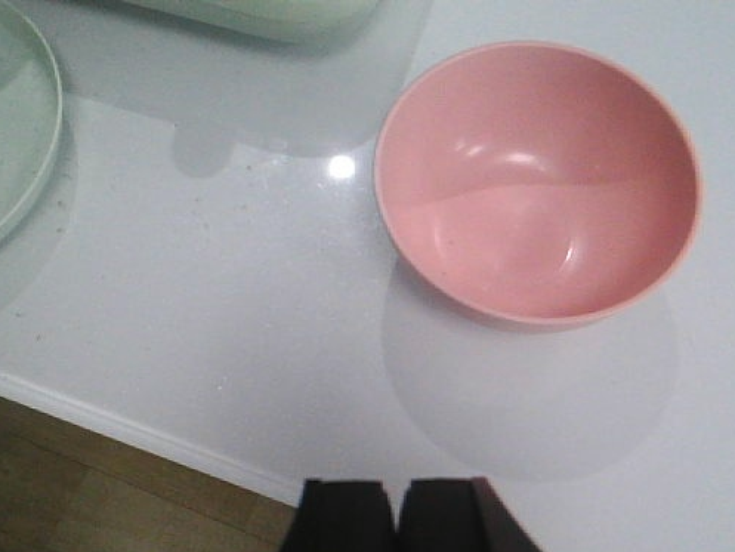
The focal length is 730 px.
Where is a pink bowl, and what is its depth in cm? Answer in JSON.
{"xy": [537, 181], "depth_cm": 34.9}
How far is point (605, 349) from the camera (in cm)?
33.6
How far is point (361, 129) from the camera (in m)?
0.38
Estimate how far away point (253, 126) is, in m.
0.38
